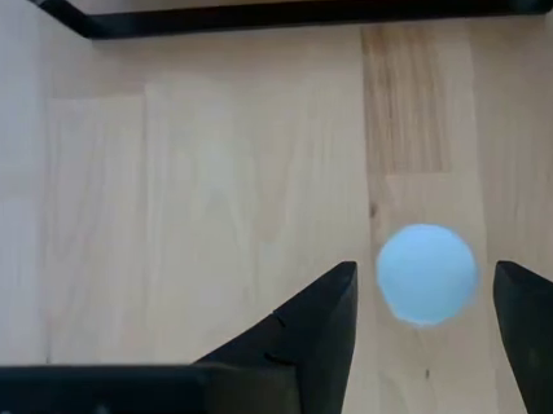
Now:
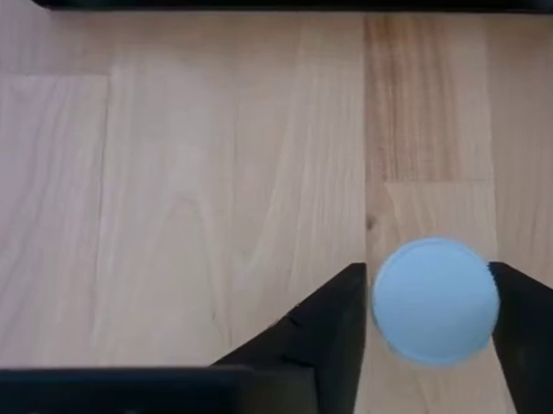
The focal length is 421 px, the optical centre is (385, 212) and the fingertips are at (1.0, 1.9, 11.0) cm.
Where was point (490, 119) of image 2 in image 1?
[475, 114]
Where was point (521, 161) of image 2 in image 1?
[504, 149]
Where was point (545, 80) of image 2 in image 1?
[525, 76]
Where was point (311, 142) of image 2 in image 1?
[319, 143]
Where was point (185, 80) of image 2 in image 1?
[208, 94]
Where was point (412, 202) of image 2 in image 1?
[409, 191]
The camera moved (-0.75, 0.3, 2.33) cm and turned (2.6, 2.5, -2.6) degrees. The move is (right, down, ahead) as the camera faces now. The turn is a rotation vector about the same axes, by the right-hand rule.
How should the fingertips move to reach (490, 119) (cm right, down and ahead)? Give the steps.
Same point in image 1: (475, 114)
Lens distortion: small
Without the rotation = (475, 114) rotated by (-2.6, -2.5, 2.6) degrees = (459, 138)
Shift in x = 459 − 490 = -31 px
Pixels from centre = 459 − 385 = 74 px
Depth = (focal length × move right − pixels from centre × move ahead) ÷ shift = (421 × (-0.75) − 74 × 2.33) ÷ (-31) = (-315.75 − 172.42) ÷ (-31) = -488.17 ÷ (-31) = 15.7 cm
Right of the camera = (x − centre x) × depth ÷ focal length = (490 − 385) × 15.7 ÷ 421 = 3.9 cm
Down from the camera = (y − centre y) × depth ÷ focal length = (119 − 212) × 15.7 ÷ 421 = -3.5 cm
Offset = (right, down, depth) − fingertips = (3.9, -3.5, 15.7) − (1.0, 1.9, 11.0) = (2.9, -5.4, 4.7) cm
Between the fingers? no
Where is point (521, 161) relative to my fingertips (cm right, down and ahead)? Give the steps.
Same point in image 1: (504, 149)
Lens distortion: small
Without the rotation = (504, 149) rotated by (-2.6, -2.5, 2.6) degrees = (486, 174)
Shift in x = 486 − 521 = -35 px
Pixels from centre = 486 − 385 = 101 px
Depth = (focal length × move right − pixels from centre × move ahead) ÷ shift = (421 × (-0.75) − 101 × 2.33) ÷ (-35) = (-315.75 − 235.33) ÷ (-35) = -551.08 ÷ (-35) = 15.7 cm
Right of the camera = (x − centre x) × depth ÷ focal length = (521 − 385) × 15.7 ÷ 421 = 5.1 cm
Down from the camera = (y − centre y) × depth ÷ focal length = (161 − 212) × 15.7 ÷ 421 = -1.9 cm
Offset = (right, down, depth) − fingertips = (5.1, -1.9, 15.7) − (1.0, 1.9, 11.0) = (4.1, -3.8, 4.7) cm
Between the fingers? no
